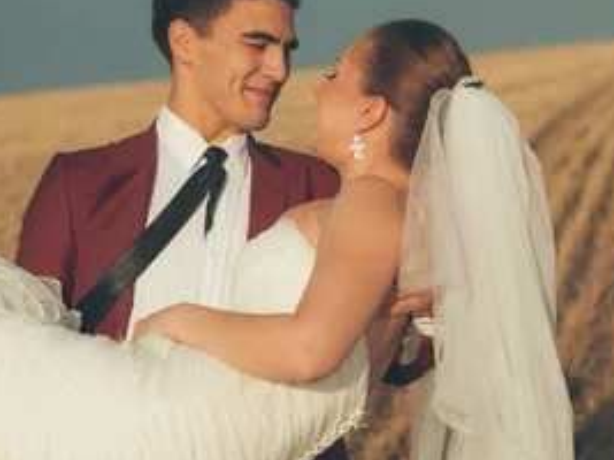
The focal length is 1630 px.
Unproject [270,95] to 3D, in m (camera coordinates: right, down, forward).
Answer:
(-0.08, -0.31, 3.81)

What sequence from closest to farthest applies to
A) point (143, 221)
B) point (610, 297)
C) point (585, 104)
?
point (143, 221) < point (610, 297) < point (585, 104)

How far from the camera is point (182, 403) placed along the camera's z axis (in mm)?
2923

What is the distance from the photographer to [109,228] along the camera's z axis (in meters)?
3.61

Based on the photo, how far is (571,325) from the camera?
9291mm

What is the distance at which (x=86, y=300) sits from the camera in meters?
3.49

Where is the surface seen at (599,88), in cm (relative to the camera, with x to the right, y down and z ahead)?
(459, -223, 2542)

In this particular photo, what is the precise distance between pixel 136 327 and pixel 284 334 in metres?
0.42

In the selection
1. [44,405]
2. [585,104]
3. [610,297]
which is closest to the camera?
[44,405]

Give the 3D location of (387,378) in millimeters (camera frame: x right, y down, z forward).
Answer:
(189, 349, 3837)

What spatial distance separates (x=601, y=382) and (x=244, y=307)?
525cm

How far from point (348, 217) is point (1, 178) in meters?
11.1

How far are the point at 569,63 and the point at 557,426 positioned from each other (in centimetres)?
3158

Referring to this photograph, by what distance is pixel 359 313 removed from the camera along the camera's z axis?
9.73 feet

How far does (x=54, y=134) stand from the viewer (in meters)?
18.3

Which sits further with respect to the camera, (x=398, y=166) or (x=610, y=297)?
(x=610, y=297)

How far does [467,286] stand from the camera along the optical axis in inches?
130

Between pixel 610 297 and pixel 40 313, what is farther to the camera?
pixel 610 297

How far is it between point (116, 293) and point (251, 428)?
62cm

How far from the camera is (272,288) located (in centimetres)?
311

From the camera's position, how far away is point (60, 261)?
3584 mm

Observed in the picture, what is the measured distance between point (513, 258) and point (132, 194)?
89cm

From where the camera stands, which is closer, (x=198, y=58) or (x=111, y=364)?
(x=111, y=364)
